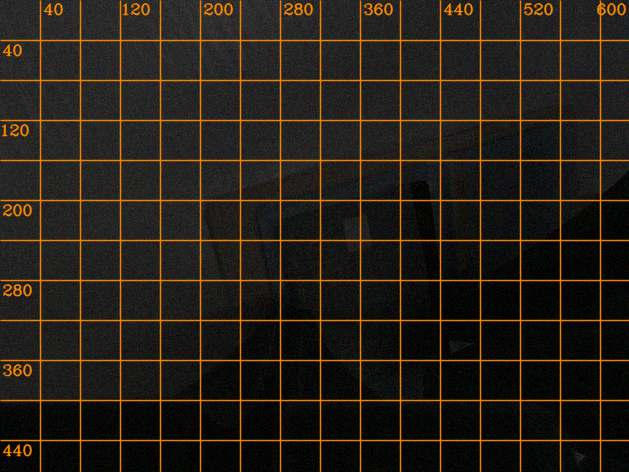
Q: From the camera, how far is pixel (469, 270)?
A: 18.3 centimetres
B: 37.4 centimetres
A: A
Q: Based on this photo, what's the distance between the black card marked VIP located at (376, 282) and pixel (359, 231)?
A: 1.9 centimetres.
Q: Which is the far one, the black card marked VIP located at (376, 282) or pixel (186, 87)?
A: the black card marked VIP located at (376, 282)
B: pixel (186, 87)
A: A
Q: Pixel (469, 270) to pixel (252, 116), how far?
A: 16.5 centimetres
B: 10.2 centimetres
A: B
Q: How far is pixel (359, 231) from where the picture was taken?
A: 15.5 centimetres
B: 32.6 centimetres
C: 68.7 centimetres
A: A
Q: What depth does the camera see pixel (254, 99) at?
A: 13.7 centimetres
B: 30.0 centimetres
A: A
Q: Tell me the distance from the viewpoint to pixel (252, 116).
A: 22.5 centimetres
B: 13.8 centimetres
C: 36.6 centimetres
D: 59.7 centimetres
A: B
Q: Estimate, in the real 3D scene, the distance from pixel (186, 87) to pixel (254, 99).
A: 1.9 centimetres.
